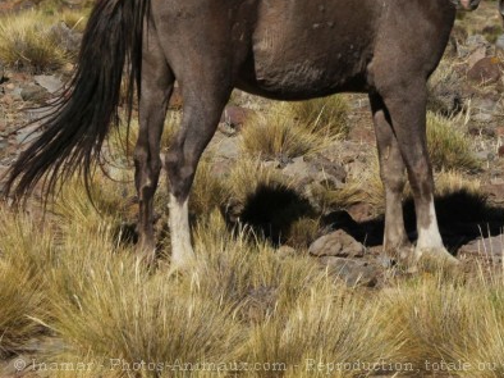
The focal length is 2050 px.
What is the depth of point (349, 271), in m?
12.855
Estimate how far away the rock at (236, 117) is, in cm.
2039.1
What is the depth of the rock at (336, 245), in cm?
1400.8
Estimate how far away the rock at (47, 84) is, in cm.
2142.2
